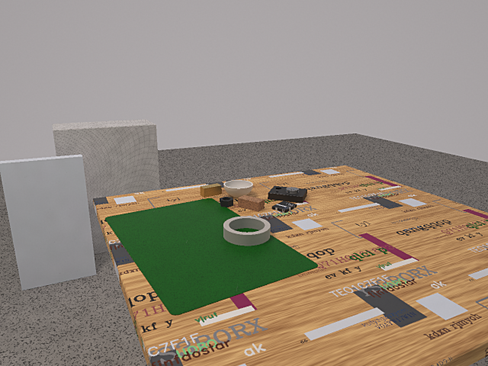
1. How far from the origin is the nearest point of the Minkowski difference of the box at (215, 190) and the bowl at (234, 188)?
1 cm
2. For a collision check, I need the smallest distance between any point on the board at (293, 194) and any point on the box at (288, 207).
2 cm
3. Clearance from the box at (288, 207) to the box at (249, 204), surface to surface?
2 cm
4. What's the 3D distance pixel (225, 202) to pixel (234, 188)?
6 cm
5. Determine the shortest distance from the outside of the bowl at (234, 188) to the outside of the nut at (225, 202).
3 cm
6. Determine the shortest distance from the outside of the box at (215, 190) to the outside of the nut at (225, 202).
7 cm
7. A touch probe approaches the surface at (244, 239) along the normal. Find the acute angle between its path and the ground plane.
1°
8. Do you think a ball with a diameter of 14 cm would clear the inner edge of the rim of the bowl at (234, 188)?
no
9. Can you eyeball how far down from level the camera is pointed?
17°
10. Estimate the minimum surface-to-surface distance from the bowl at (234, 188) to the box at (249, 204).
3 cm
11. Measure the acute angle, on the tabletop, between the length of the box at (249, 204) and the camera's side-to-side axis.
33°
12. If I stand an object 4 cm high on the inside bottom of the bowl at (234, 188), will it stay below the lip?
no
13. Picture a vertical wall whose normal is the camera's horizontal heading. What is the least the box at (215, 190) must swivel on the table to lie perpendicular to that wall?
56°
